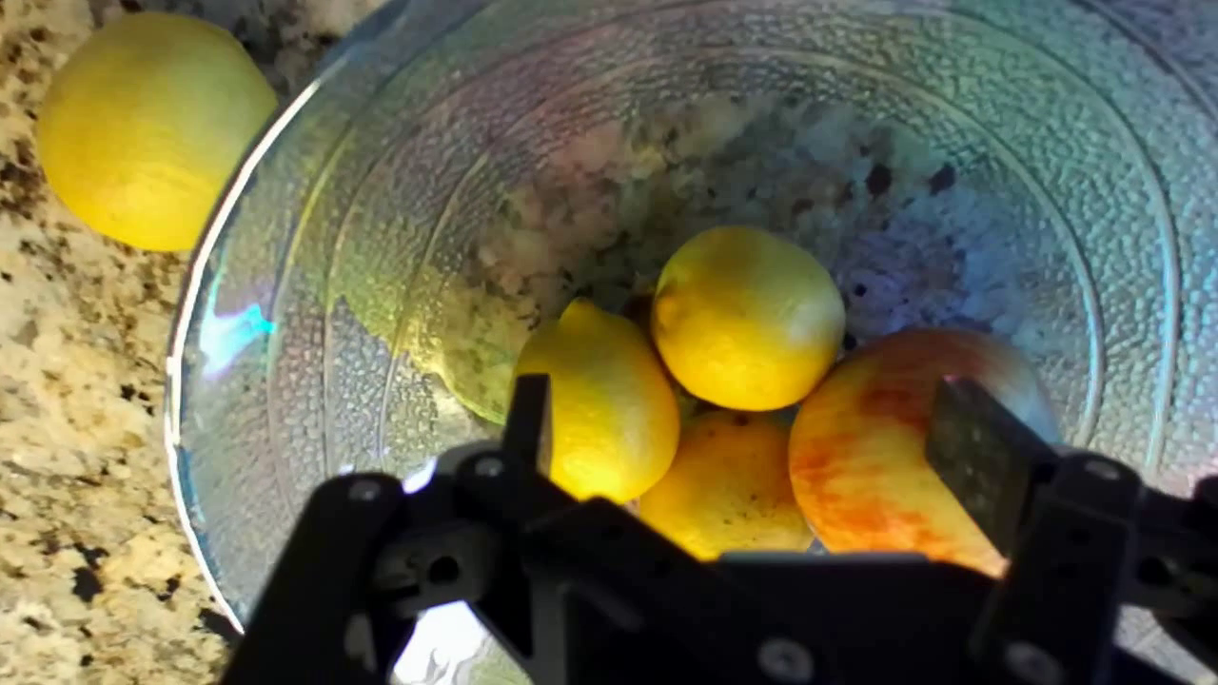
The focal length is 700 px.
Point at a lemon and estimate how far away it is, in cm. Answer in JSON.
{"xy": [746, 310], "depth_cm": 20.2}
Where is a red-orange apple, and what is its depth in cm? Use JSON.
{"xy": [877, 502], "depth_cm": 18.8}
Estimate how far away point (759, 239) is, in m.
0.210
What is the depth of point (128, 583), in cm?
32.5
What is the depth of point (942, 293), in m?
0.253
